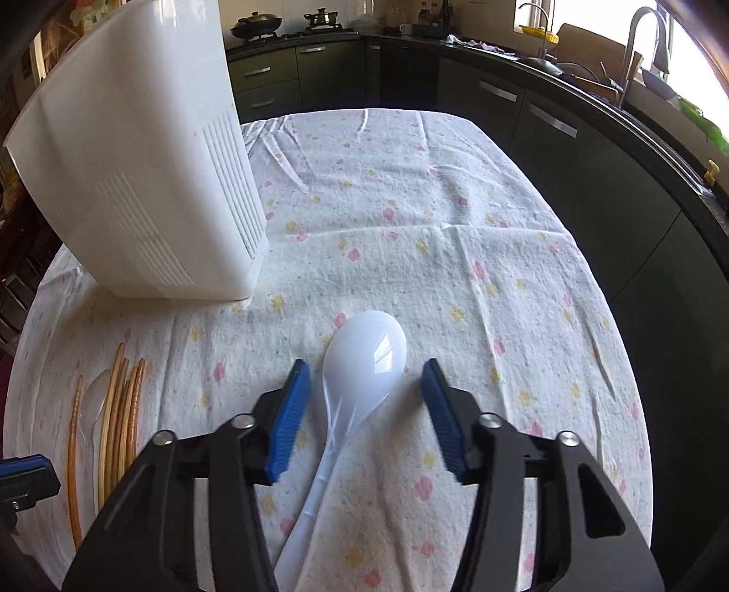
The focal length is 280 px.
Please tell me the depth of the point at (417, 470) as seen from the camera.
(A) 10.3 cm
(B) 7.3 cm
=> A
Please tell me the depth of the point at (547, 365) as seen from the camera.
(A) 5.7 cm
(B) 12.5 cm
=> B
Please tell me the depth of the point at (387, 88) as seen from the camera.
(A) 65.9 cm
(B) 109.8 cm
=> B
